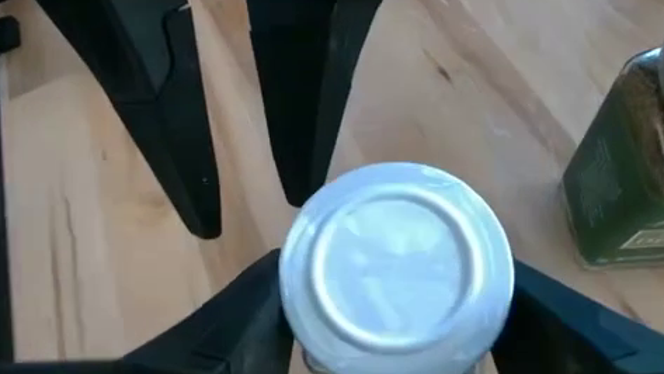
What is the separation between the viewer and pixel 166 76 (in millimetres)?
89

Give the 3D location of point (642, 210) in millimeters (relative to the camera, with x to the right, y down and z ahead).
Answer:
(87, 6, 124)

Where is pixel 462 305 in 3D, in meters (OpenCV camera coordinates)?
(0.023, 0.020, 0.078)

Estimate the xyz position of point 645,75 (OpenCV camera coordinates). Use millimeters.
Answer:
(83, -30, 118)

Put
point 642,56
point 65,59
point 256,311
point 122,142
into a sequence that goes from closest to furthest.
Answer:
1. point 256,311
2. point 642,56
3. point 122,142
4. point 65,59

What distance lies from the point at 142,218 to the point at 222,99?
0.077 metres

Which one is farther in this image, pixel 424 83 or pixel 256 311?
pixel 424 83

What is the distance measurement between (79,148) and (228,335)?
0.237 m

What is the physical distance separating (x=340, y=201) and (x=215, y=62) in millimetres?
205

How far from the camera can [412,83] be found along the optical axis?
9.17 inches

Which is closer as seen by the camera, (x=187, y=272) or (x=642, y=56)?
(x=642, y=56)

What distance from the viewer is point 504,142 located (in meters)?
0.208

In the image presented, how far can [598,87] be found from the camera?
0.210m

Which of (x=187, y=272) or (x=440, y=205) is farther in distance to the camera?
(x=187, y=272)

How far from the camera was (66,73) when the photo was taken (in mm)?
289

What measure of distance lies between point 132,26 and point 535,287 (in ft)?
0.285

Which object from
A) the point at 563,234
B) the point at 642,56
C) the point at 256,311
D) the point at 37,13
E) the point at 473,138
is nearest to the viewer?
the point at 256,311

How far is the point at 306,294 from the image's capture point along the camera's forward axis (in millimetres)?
83

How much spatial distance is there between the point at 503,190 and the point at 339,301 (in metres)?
0.140

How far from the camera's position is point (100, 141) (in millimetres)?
259

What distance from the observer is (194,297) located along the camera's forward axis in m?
0.208

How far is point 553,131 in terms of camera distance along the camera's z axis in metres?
0.205

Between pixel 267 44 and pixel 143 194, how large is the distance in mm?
142
